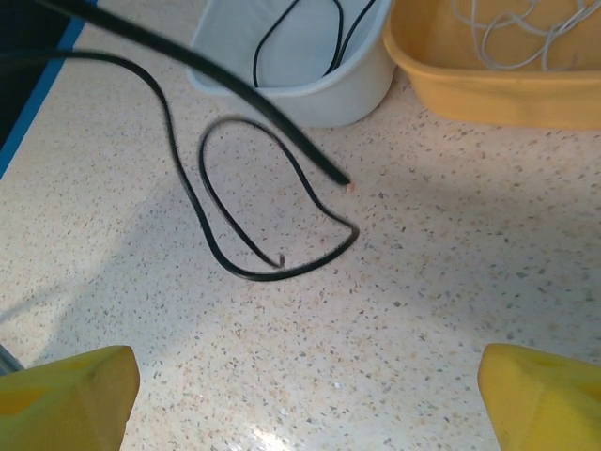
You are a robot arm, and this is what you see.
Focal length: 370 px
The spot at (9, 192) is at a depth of 47.5 cm.
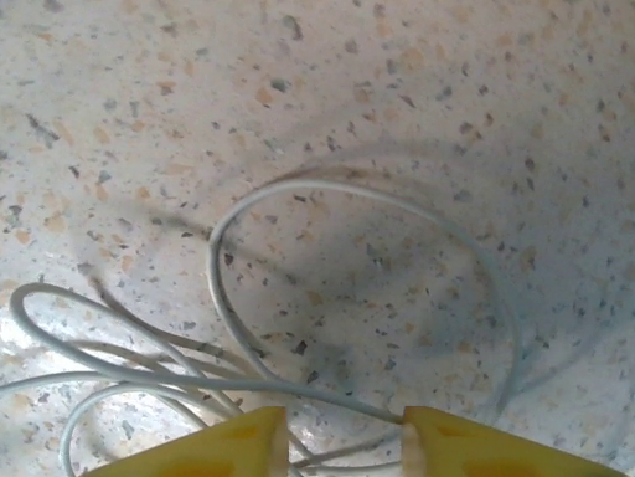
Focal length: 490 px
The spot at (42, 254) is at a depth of 9.8 cm.
